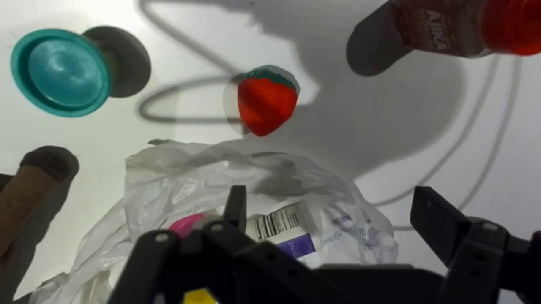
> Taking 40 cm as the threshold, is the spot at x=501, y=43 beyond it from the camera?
no
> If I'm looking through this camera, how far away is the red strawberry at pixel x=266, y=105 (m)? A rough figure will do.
It's about 0.22 m away.
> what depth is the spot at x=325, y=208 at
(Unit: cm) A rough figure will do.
I'd say 30 cm.
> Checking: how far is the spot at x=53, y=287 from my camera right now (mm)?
The spot at x=53, y=287 sits about 276 mm away.
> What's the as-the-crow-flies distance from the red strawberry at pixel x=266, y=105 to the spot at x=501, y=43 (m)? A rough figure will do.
That's roughly 0.14 m.
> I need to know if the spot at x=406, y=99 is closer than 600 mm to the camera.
yes
